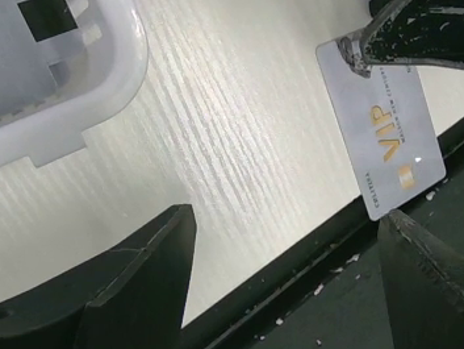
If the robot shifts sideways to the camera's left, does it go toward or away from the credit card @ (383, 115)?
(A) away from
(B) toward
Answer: (A)
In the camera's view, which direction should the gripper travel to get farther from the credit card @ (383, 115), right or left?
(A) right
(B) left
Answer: (B)
